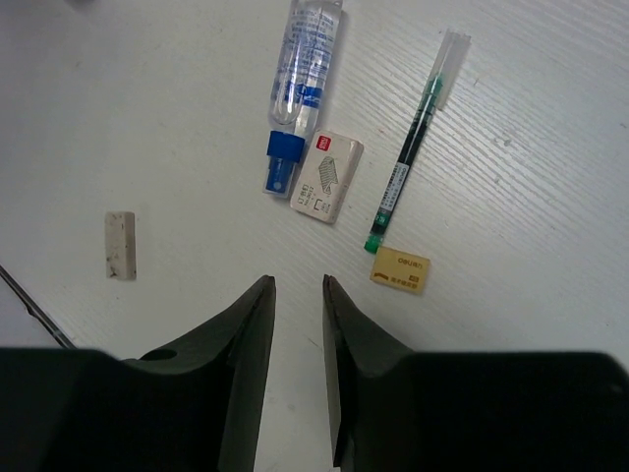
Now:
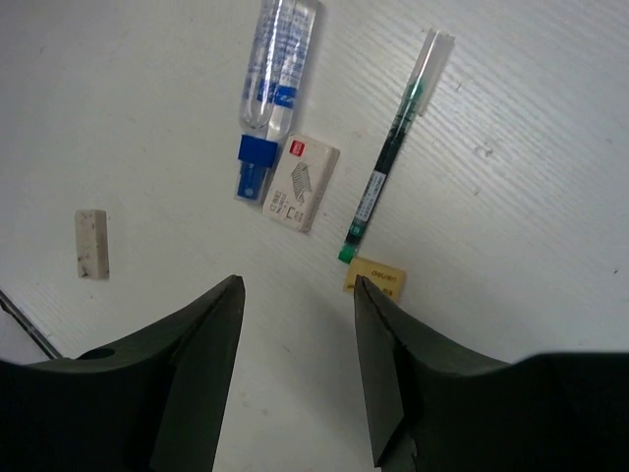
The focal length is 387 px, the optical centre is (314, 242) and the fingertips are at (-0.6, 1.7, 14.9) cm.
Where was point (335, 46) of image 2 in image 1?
[357, 49]
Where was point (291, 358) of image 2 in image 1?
[318, 352]
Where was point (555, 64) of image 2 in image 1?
[567, 57]
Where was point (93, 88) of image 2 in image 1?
[125, 97]
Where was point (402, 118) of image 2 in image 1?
[423, 111]
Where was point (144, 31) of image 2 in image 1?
[175, 43]
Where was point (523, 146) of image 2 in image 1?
[540, 134]
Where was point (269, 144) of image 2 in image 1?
[297, 139]
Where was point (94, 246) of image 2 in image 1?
[123, 246]
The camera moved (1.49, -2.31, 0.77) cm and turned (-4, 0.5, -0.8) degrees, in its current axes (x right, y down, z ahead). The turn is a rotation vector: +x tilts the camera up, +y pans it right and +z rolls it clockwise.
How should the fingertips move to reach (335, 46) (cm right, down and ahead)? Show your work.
Same point in image 1: (357, 49)
Lens distortion: small
Without the rotation = (357, 49) rotated by (4, -0.5, 0.8) degrees = (358, 15)
Shift in y = 15 - 46 = -31 px
Pixels from centre = 15 - 242 = -227 px
Depth = (focal length * move down - pixels from centre * move ahead) / shift = (387 * (-2.31) - (-227) * 0.77) / (-31) = (-893.97 - (-174.79)) / (-31) = -719.18 / (-31) = 23.2 cm
Right of the camera = (x - centre x) * depth / focal length = (335 - 314) * 23.2 / 387 = 1.3 cm
Down from the camera = (y - centre y) * depth / focal length = (46 - 242) * 23.2 / 387 = -11.7 cm
From the fingertips = (right, down, depth) - fingertips = (1.3, -11.7, 23.2) - (-0.6, 1.7, 14.9) = (1.9, -13.4, 8.3) cm
Between the fingers? no
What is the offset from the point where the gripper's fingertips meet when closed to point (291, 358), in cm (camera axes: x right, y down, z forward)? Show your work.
Same point in image 1: (318, 352)
Lens distortion: small
Without the rotation = (318, 352) rotated by (4, -0.5, 0.8) degrees = (313, 323)
Shift in y = 323 - 358 = -35 px
Pixels from centre = 323 - 242 = 81 px
Depth = (focal length * move down - pixels from centre * move ahead) / shift = (387 * (-2.31) - 81 * 0.77) / (-35) = (-893.97 - 62.37) / (-35) = -956.34 / (-35) = 27.3 cm
Right of the camera = (x - centre x) * depth / focal length = (291 - 314) * 27.3 / 387 = -1.6 cm
Down from the camera = (y - centre y) * depth / focal length = (358 - 242) * 27.3 / 387 = 8.2 cm
From the fingertips = (right, down, depth) - fingertips = (-1.6, 8.2, 27.3) - (-0.6, 1.7, 14.9) = (-1.0, 6.5, 12.4) cm
Between the fingers? no
